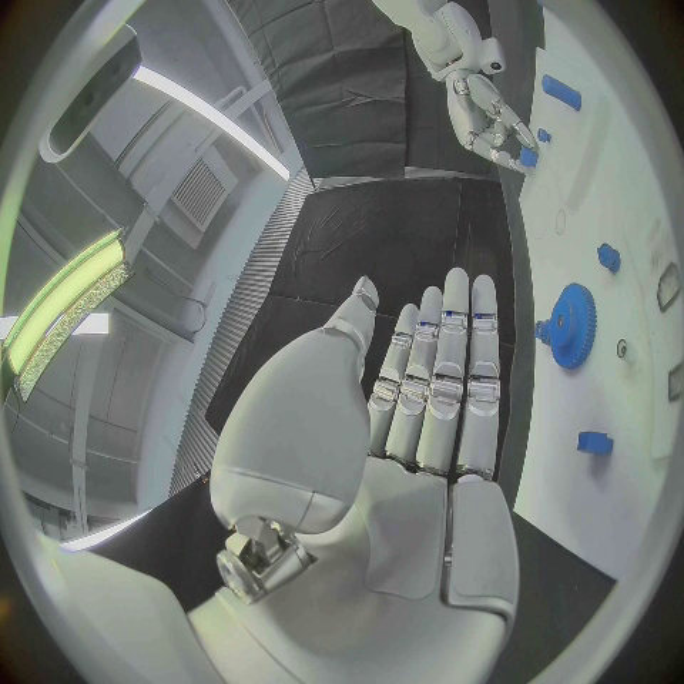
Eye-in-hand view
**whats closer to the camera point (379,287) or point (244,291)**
Comparing point (379,287) with point (244,291), the nearer to the camera is point (379,287).

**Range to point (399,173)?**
Measured from the camera, point (399,173) is 39.6 inches away.

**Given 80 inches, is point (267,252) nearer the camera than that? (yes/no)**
Yes

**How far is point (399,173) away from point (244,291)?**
A string stretched from point (399,173) to point (244,291) would measure 50.3 inches.

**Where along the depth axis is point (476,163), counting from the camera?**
The distance between the lens and point (476,163) is 30.8 inches.

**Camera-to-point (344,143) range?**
Looking through the camera, point (344,143) is about 37.7 inches away.

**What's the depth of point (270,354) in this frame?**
Measured from the camera, point (270,354) is 38.7 inches away.

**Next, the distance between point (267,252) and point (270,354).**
A string stretched from point (267,252) to point (270,354) would measure 29.5 inches.

